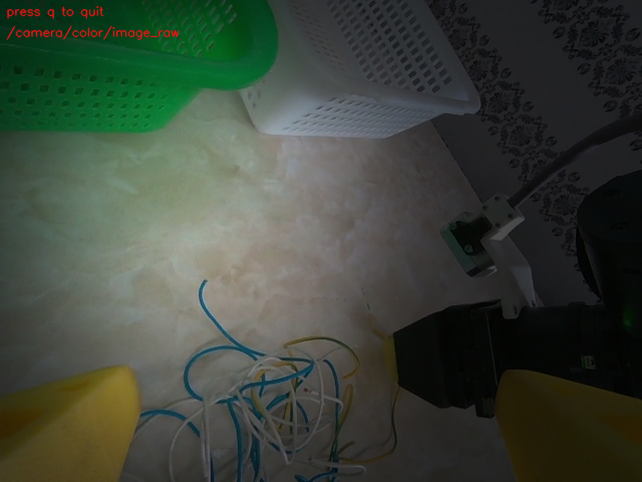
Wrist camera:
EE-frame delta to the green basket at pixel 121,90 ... left: 0.100m, up: 0.055m and forward: 0.142m
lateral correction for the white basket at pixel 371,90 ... right
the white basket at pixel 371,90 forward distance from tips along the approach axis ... 0.213m
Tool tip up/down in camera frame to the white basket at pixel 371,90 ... up
